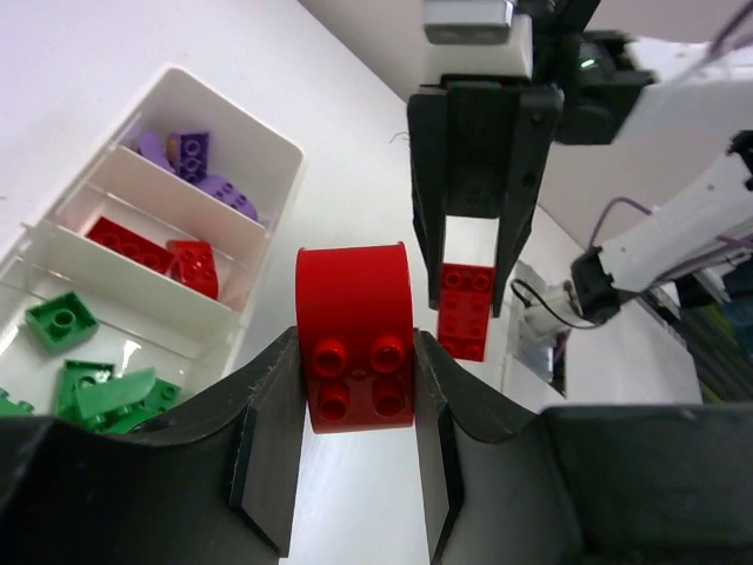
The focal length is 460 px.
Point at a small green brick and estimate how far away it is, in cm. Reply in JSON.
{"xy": [61, 323], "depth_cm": 32.2}
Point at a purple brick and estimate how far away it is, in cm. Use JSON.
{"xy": [190, 146], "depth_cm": 42.0}
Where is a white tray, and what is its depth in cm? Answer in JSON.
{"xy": [162, 326], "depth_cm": 37.1}
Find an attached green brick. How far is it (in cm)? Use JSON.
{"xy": [79, 373], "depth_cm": 31.8}
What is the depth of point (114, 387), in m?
0.295
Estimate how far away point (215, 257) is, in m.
0.429
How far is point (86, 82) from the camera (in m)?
0.431
